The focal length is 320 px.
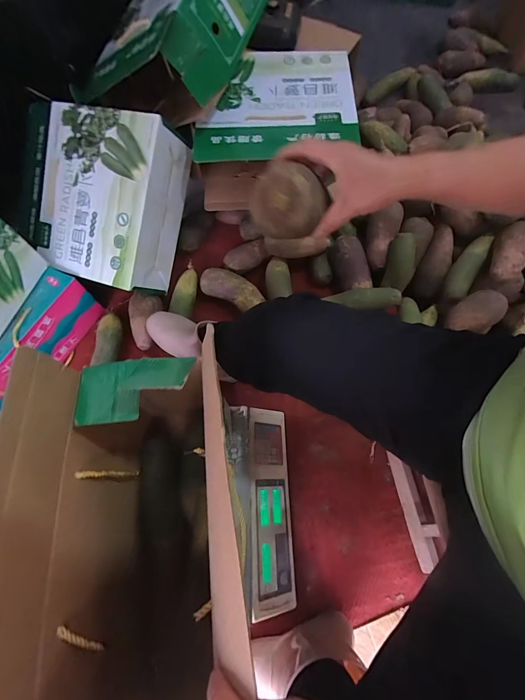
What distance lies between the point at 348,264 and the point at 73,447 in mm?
666

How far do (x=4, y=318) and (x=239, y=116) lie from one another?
0.648 meters

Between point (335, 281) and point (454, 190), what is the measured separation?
491 millimetres

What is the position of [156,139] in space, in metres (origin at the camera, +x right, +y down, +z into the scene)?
(-0.210, -0.419, 0.630)

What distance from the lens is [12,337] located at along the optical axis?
650 millimetres

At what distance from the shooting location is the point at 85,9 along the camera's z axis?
0.791 meters

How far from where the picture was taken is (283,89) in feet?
2.350

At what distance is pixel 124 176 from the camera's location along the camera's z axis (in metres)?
0.654

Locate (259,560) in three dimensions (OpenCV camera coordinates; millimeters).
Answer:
(-5, 349, 550)

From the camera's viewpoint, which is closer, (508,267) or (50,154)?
(508,267)

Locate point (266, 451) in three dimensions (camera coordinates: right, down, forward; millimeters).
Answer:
(8, 197, 636)

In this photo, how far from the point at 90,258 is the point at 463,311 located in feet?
2.632

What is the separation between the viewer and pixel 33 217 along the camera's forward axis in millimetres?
754

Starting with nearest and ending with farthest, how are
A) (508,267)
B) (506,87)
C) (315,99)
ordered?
(508,267) < (315,99) < (506,87)

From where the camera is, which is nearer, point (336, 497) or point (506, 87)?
point (336, 497)

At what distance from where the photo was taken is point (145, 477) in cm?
50.8

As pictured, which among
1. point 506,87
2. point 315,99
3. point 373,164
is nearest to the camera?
point 373,164

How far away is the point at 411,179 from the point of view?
31.7cm

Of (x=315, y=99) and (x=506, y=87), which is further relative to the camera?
(x=506, y=87)

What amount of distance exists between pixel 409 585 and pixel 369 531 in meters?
0.100

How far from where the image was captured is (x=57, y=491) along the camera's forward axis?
331 mm

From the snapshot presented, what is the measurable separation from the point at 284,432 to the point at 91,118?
76.3 centimetres

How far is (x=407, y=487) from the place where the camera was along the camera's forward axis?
62.9 cm
